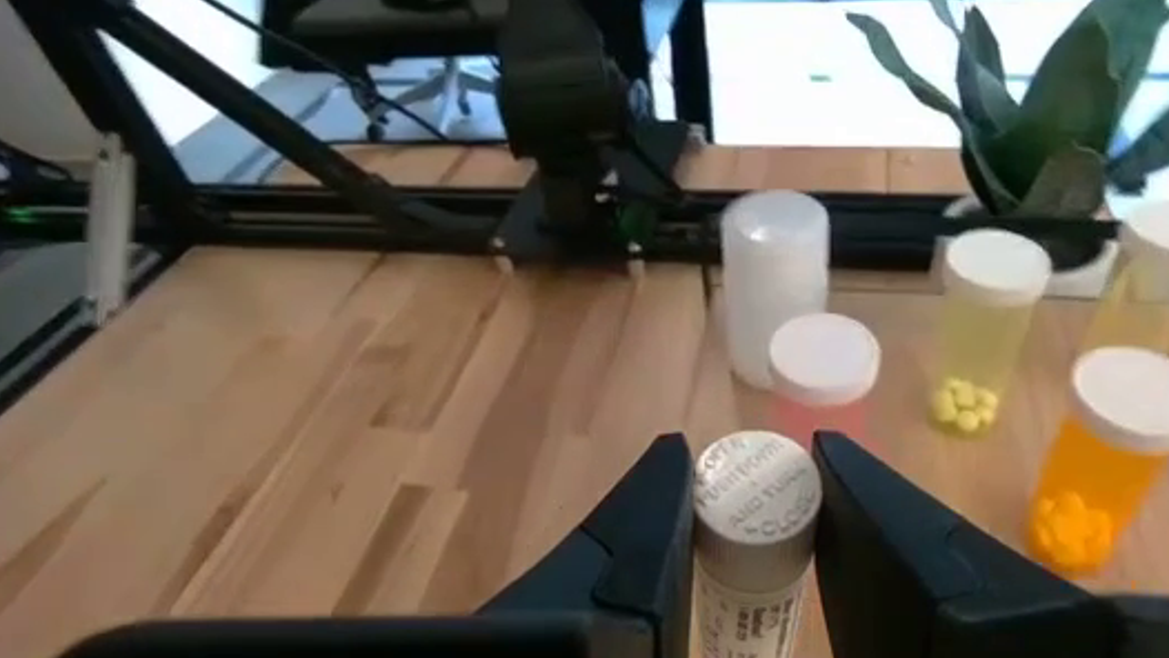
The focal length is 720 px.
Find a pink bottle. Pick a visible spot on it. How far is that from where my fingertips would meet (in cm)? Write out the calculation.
Where the fingertips would meet: at (752, 464), depth ≈ 10.9 cm
Pink bottle: at (825, 350), depth ≈ 17.2 cm
Ahead = object depth - fingertip depth = 17.2 - 10.9 = 6.3 cm
Right of the fingertips ≈ 2.4 cm
Down from the fingertips ≈ -1.6 cm
Distance = √(ahead² + right² + down²) = √(6.3² + 2.4² + (-1.6)²) = 6.9 cm
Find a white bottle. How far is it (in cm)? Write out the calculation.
Position in the image: (774, 218)
Edges: (723, 290), (827, 290)
Span in pixels = 827 - 723 = 104 px
True span ≈ 3.3 cm
Depth = focal length × true span / span in pixels = 720 × 3.3 / 104 = 22.8 cm
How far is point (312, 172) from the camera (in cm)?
56.0
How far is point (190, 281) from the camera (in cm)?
59.3
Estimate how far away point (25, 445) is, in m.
0.466
